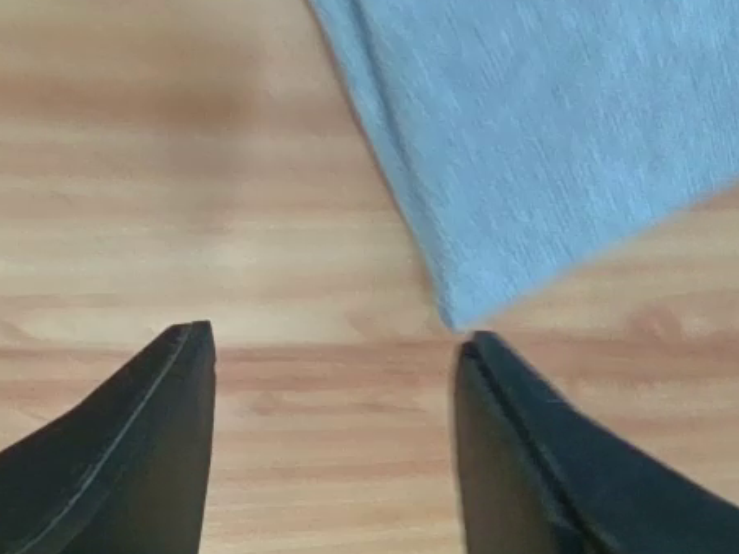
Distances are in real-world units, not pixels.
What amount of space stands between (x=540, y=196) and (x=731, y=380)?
0.289 ft

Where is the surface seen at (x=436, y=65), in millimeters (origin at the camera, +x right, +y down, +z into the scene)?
(14, -45, 220)

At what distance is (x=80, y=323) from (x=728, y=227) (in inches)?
6.25

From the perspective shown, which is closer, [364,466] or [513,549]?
[513,549]

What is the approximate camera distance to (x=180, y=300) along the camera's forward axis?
0.740ft

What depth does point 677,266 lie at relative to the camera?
0.266 metres

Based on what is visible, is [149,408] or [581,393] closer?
[149,408]

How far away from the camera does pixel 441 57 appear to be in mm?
220

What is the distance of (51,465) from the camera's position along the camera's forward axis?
0.094 meters

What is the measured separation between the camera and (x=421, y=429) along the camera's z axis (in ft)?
0.863

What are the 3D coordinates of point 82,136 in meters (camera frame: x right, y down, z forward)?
(-0.056, -0.028, 0.203)

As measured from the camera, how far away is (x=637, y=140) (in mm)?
245

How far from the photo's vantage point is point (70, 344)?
222 millimetres

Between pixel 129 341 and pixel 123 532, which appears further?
pixel 129 341

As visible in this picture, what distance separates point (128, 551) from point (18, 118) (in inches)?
4.89

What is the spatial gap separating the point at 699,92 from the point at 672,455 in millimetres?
106

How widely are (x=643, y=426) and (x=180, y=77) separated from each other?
0.159m

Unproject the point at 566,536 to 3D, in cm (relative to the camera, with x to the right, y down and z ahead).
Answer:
(1.4, 1.9, 7.9)

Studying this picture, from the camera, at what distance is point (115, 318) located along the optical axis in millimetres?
223

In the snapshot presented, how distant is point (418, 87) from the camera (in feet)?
0.725

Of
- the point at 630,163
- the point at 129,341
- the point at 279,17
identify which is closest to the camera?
the point at 279,17

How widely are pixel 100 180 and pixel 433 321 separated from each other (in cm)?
8.6

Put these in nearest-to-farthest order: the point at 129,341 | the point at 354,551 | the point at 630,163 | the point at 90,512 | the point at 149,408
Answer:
the point at 90,512, the point at 149,408, the point at 129,341, the point at 630,163, the point at 354,551
